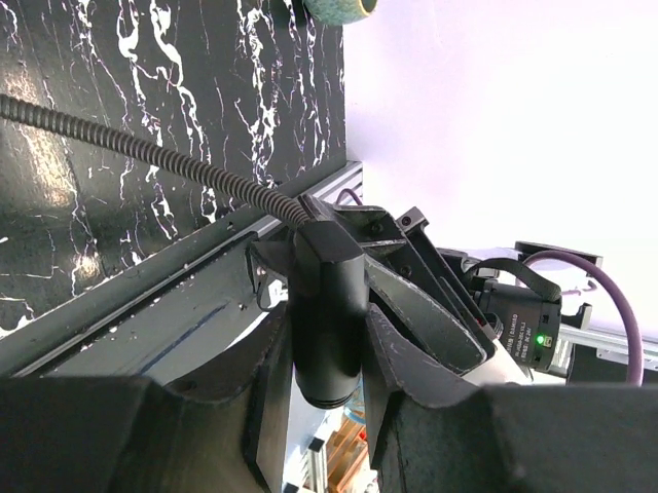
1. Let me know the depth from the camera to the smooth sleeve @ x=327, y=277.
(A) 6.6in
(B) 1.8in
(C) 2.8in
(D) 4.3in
(D) 4.3in
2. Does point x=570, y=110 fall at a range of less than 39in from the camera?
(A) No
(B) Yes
(B) Yes
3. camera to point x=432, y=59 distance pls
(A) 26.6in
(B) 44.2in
(A) 26.6in
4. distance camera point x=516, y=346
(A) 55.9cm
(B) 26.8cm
(B) 26.8cm
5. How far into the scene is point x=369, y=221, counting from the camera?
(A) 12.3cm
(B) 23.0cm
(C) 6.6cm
(B) 23.0cm
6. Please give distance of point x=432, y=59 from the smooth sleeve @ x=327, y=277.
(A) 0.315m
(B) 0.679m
(B) 0.679m
